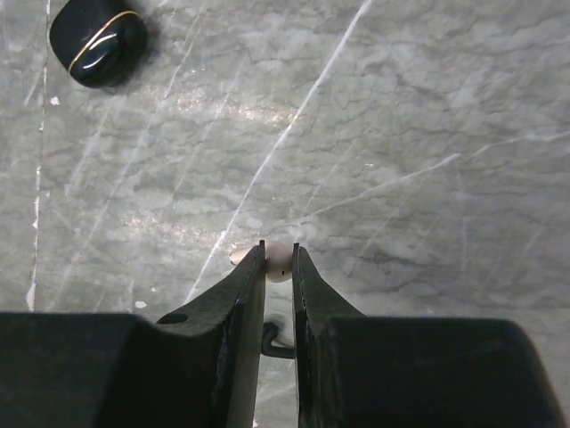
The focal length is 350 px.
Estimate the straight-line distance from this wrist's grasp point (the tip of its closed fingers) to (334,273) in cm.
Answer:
6.5

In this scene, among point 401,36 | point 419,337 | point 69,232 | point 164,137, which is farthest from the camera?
point 69,232

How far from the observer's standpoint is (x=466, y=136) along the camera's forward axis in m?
0.18

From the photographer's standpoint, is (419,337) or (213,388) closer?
(419,337)

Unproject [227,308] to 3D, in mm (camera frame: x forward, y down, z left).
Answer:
(83, 23, 15)

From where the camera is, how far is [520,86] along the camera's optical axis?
0.17 metres

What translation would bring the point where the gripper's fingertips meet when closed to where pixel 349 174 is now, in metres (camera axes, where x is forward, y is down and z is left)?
(0.046, -0.039, -0.038)

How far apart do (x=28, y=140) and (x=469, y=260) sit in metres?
0.28

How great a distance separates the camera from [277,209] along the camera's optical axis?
0.674 feet

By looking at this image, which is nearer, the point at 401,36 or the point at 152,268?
the point at 401,36

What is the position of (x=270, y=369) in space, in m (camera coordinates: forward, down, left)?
(0.221, 0.100, 0.013)

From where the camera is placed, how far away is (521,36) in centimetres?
17.1

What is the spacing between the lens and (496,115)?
6.99 inches

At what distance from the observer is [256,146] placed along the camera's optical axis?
0.665 feet

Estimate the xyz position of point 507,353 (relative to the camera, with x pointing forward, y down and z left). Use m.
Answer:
(0.032, 0.013, -0.020)

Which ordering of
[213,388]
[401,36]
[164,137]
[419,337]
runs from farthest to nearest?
[164,137] > [401,36] > [213,388] > [419,337]

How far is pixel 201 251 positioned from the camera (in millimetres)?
218

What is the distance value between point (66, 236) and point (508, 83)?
0.28m

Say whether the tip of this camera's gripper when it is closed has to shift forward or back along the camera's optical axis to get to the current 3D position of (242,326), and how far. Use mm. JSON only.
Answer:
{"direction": "back", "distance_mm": 70}

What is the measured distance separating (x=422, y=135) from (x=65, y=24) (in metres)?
0.20

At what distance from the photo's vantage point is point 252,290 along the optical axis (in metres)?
0.10

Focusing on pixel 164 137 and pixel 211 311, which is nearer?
pixel 211 311

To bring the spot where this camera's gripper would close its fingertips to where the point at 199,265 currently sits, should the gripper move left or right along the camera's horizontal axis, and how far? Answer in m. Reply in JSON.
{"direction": "left", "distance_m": 0.053}

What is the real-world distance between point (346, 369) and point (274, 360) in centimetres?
20.5

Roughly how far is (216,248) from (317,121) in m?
0.10

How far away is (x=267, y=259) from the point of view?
0.15m

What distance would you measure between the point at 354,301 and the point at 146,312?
0.14 meters
